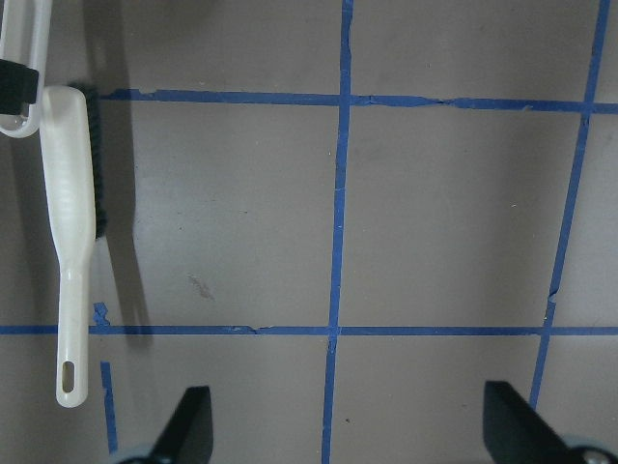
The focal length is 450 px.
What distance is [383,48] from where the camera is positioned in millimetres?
412

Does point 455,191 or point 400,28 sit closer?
point 400,28

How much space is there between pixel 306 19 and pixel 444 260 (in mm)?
272

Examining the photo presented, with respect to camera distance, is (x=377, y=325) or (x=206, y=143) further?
(x=377, y=325)

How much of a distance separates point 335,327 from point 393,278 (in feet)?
0.268

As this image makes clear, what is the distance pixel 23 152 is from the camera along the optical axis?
42.3cm

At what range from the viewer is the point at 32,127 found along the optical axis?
33.1cm

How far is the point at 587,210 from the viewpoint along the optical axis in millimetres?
463

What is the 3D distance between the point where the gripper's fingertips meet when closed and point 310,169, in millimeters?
303

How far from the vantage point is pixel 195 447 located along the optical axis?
126mm

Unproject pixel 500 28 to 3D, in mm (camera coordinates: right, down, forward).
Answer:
(174, -187, 412)

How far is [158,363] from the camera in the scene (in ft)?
1.602

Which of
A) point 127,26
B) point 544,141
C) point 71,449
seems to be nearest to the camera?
point 127,26

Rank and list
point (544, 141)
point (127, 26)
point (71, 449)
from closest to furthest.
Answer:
point (127, 26)
point (544, 141)
point (71, 449)

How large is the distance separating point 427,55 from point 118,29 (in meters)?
0.280

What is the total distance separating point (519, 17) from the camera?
410 mm

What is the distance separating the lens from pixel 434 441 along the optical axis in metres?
0.532

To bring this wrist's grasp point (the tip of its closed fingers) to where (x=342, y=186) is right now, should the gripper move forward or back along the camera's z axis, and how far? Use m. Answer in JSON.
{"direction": "forward", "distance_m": 0.285}

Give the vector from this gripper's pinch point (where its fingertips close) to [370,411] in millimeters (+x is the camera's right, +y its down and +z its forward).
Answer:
(56, 148, 356)

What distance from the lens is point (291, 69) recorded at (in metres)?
0.413

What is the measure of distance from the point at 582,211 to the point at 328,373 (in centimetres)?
31.9

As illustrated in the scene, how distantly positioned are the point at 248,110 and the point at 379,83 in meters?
0.125

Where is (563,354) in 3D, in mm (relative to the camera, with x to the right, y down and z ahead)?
(286, 138, 508)

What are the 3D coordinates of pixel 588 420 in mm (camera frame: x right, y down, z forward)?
(333, 226, 534)

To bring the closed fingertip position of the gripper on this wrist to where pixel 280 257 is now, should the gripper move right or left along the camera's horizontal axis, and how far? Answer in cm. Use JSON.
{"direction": "left", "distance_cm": 4.3}

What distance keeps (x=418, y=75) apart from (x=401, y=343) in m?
0.279
